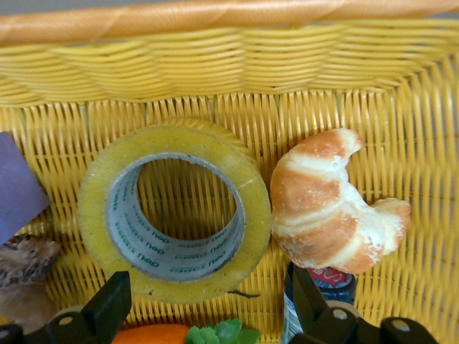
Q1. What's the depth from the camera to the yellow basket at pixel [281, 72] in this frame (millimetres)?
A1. Roughly 156 millimetres from the viewpoint.

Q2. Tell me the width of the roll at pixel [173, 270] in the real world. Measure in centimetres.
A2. Approximately 11.1 centimetres.

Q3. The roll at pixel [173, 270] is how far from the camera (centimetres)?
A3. The depth is 18.1 centimetres.

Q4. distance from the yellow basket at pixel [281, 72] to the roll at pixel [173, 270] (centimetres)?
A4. That's roughly 14.0 centimetres.

